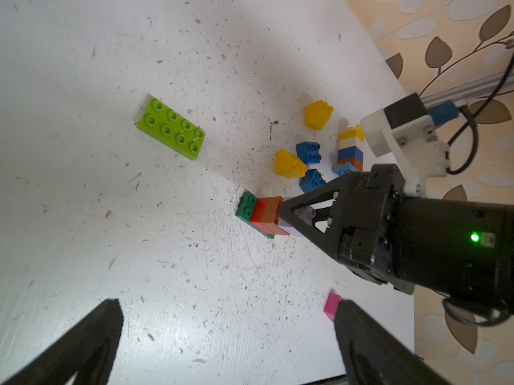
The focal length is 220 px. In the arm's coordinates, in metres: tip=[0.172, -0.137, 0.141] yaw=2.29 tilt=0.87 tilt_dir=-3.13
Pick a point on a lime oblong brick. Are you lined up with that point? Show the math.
Lime oblong brick: at (164, 124)
Spot straight below the gripper: (138, 265)
Error right in the image ≈ 0.013 m
Error up in the image ≈ 0.123 m
Image right, in the arm's axes = (cos(yaw), sin(yaw)) = (cos(2.29), sin(2.29)) = (-0.659, 0.752)
Image up, in the arm's axes = (-sin(yaw), cos(yaw)) = (-0.752, -0.659)
Move = error right × image right + error up × image up = 0.013 × (-0.659, 0.752) + 0.123 × (-0.752, -0.659) = (-0.101, -0.071) m
Target = tip + move = (0.172, -0.137) + (-0.101, -0.071) = (0.071, -0.208) m
Length of the move = √((-0.101)² + (-0.071)²) = 0.123 m
Lined up (within 0.02 m)? 0.123 ≥ 0.02, so no
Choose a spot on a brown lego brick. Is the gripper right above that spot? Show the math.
Brown lego brick: at (354, 160)
Spot straight below the gripper: (138, 265)
Error right in the image ≈ 0.347 m
Error up in the image ≈ 0.136 m
Image right, in the arm's axes = (cos(yaw), sin(yaw)) = (cos(2.29), sin(2.29)) = (-0.659, 0.752)
Image up, in the arm's axes = (-sin(yaw), cos(yaw)) = (-0.752, -0.659)
Move = error right × image right + error up × image up = 0.347 × (-0.659, 0.752) + 0.136 × (-0.752, -0.659) = (-0.331, 0.171) m
Target = tip + move = (0.172, -0.137) + (-0.331, 0.171) = (-0.159, 0.034) m
Length of the move = √((-0.331)² + 0.171²) = 0.373 m
Lined up (within 0.02 m)? 0.373 ≥ 0.02, so no
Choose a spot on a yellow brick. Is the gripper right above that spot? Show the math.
Yellow brick: at (290, 167)
Spot straight below the gripper: (138, 265)
Error right in the image ≈ 0.183 m
Error up in the image ≈ 0.104 m
Image right, in the arm's axes = (cos(yaw), sin(yaw)) = (cos(2.29), sin(2.29)) = (-0.659, 0.752)
Image up, in the arm's axes = (-sin(yaw), cos(yaw)) = (-0.752, -0.659)
Move = error right × image right + error up × image up = 0.183 × (-0.659, 0.752) + 0.104 × (-0.752, -0.659) = (-0.199, 0.069) m
Target = tip + move = (0.172, -0.137) + (-0.199, 0.069) = (-0.027, -0.068) m
Length of the move = √((-0.199)² + 0.069²) = 0.211 m
Lined up (within 0.02 m)? 0.211 ≥ 0.02, so no
